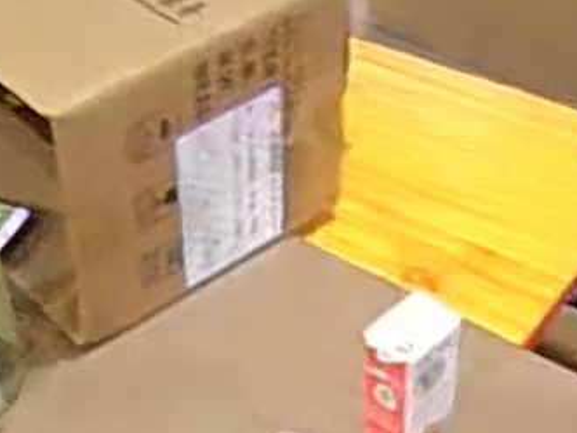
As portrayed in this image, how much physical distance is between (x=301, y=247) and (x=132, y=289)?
0.154m

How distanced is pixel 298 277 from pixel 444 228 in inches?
5.81

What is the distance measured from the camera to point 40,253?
1000 mm

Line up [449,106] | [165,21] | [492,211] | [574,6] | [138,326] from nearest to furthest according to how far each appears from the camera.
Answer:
[165,21] < [138,326] < [492,211] < [449,106] < [574,6]

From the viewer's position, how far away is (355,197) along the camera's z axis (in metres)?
1.068

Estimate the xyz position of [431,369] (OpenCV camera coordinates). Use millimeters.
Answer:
(94, 101, 785)

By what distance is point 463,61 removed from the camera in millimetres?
2401

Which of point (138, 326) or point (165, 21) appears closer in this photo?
point (165, 21)

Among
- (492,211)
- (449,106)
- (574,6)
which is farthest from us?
(574,6)

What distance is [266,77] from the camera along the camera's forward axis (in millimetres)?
896

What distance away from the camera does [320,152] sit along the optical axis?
0.994 metres

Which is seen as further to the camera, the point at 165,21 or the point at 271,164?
the point at 271,164

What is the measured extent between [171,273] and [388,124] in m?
0.310

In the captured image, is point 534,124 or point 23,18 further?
point 534,124

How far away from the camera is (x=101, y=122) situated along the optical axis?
2.645 feet

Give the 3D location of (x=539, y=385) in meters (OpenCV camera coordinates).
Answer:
(0.183, 0.124, 0.883)

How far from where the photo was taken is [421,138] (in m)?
1.138

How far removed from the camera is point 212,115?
87.9 cm

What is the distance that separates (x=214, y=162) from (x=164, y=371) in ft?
0.572

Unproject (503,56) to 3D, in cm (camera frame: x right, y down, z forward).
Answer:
(40.9, -30.6, 229.3)

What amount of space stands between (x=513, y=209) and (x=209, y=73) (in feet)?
1.132

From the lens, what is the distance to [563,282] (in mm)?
986

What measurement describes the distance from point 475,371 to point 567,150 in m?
0.312
